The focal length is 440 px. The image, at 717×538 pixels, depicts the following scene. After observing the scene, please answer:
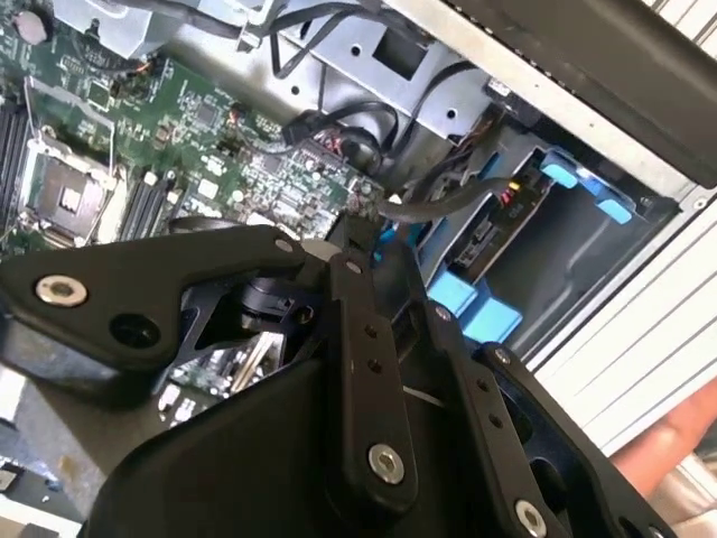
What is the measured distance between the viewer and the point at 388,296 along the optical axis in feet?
0.443

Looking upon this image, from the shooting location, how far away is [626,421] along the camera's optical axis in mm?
473

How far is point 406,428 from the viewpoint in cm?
7.2

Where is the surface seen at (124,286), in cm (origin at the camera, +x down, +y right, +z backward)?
(0.3, -3.8, -7.3)

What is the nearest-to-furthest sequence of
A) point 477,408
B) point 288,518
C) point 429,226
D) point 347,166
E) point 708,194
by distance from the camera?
point 288,518 → point 477,408 → point 708,194 → point 429,226 → point 347,166

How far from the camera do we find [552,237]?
27.3 centimetres

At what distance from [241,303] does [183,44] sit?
0.943 ft

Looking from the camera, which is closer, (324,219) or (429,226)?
(429,226)

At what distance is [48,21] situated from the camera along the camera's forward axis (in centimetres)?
29.9

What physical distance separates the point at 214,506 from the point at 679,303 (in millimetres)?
463

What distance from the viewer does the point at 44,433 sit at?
0.205 ft

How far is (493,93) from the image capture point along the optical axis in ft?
0.663

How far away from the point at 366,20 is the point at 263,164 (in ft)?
0.478

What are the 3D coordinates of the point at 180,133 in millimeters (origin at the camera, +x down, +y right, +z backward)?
(-101, -132, -332)

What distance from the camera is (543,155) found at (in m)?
0.199

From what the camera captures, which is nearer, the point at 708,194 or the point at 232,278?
the point at 232,278

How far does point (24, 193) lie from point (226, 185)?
0.555 ft

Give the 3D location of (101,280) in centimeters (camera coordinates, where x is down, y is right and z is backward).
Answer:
(0.2, -4.1, -7.1)

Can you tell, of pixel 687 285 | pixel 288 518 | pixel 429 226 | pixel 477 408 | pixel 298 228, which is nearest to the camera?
pixel 288 518

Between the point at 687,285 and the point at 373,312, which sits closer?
the point at 373,312

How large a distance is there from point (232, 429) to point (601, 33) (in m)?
0.180

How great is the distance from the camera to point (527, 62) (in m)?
0.166

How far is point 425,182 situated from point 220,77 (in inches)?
6.97
